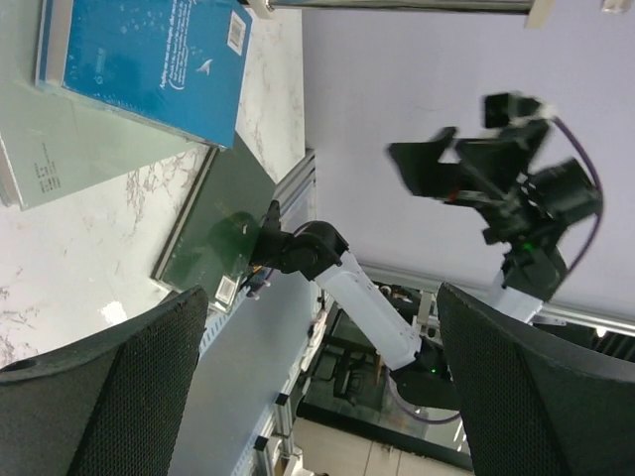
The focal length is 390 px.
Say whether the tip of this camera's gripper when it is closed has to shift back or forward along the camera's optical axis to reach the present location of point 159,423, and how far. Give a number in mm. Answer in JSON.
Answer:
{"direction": "back", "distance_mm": 46}

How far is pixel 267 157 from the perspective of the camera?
2.127ft

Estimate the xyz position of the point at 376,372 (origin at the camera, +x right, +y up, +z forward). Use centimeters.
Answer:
(54.2, -136.4, 397.3)

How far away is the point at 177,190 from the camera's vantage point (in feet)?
1.453

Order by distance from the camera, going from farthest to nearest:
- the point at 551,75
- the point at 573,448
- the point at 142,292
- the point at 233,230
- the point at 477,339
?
the point at 551,75
the point at 233,230
the point at 142,292
the point at 477,339
the point at 573,448

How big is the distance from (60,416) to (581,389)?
0.087 m

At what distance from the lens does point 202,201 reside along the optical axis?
0.468 m

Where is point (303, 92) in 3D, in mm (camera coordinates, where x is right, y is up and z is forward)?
(-42, 302, 794)

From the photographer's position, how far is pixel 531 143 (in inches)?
14.77

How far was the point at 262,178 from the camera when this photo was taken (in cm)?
58.8

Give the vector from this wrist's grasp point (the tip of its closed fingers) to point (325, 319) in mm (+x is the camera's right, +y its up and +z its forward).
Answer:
(8, -226, 1033)

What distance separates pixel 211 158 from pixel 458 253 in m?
0.618

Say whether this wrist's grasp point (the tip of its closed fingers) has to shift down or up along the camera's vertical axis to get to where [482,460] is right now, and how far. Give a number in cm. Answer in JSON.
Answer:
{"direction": "down", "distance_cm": 4.1}

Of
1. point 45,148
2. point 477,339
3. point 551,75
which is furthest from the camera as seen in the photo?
point 551,75

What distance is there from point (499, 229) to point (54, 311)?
0.473 meters

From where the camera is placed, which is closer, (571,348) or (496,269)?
(571,348)

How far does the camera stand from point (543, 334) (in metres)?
0.093

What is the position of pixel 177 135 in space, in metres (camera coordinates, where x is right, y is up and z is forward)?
(-0.148, 0.105, 0.388)

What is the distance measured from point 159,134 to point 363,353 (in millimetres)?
4028

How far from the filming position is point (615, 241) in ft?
2.446

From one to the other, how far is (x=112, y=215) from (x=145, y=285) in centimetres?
9.4

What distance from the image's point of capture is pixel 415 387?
0.588 metres

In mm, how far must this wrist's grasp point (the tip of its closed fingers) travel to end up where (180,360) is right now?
56

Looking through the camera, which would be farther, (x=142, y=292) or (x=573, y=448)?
(x=142, y=292)

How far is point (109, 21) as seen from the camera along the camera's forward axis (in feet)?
0.875

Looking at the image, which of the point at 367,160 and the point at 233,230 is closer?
the point at 233,230

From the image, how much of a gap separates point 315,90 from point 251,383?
598mm
